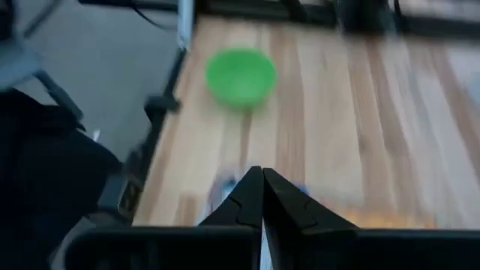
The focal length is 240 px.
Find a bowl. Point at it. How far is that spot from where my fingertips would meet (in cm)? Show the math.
Where the fingertips would meet: pixel (264, 178), depth ≈ 10.9 cm
Bowl: pixel (240, 75), depth ≈ 45.2 cm
Ahead = object depth − fingertip depth = 45.2 − 10.9 = 34.3 cm
Right of the fingertips ≈ -1.1 cm
Down from the fingertips ≈ -13.3 cm
Total distance = √(ahead² + right² + down²) = √(34.3² + (-1.1)² + (-13.3)²) = 36.8 cm
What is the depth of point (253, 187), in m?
0.081
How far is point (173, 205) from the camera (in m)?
0.338
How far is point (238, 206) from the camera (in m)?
0.068
